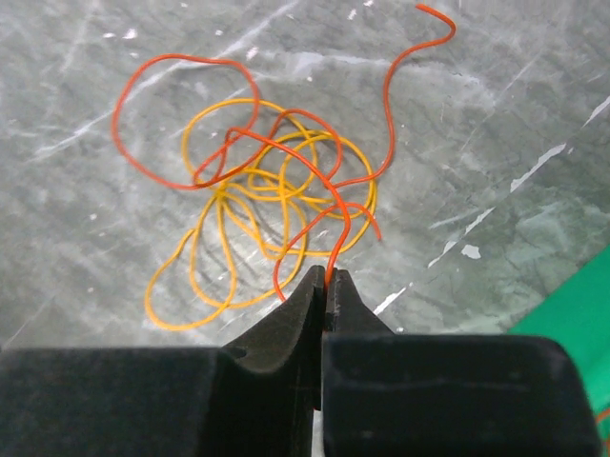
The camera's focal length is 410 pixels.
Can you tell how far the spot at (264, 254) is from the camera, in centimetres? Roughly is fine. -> 22 cm
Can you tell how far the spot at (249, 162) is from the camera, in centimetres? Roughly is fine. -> 21 cm
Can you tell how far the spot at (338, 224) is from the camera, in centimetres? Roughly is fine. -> 21 cm
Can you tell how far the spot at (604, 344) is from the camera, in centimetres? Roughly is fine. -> 12 cm
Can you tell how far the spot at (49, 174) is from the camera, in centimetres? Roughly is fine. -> 25 cm
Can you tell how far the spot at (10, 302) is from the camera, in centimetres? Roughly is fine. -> 28 cm
